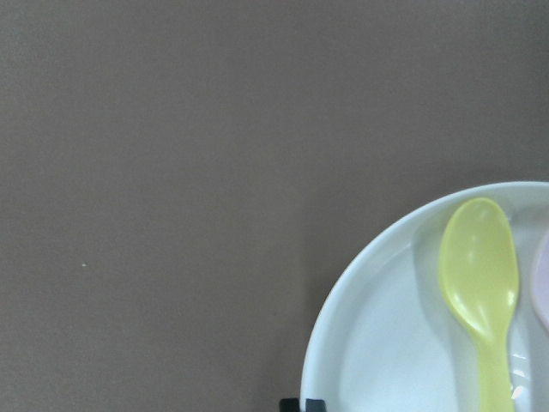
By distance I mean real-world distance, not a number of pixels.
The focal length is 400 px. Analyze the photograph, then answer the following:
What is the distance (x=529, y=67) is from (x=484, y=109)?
3.2cm

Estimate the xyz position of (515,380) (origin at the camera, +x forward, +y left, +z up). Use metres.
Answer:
(0.183, -0.111, -0.080)

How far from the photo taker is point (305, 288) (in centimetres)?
19.0

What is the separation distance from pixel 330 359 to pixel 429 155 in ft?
0.346

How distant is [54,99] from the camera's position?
182mm

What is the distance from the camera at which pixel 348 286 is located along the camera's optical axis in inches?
6.71

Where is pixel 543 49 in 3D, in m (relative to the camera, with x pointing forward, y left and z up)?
(0.196, -0.133, 0.079)

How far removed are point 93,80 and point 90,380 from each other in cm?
13.8

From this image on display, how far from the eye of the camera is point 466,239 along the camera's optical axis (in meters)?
0.179

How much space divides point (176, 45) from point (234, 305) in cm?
12.5

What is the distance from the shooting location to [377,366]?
17.6 centimetres

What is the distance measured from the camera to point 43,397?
18.2 centimetres

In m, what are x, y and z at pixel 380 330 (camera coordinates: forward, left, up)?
(0.177, -0.047, -0.054)

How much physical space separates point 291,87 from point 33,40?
0.120 meters

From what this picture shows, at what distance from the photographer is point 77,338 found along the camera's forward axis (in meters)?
0.183

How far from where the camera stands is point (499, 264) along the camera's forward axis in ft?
0.586

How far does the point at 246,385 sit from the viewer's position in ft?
0.618

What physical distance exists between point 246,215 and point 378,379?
9.4cm
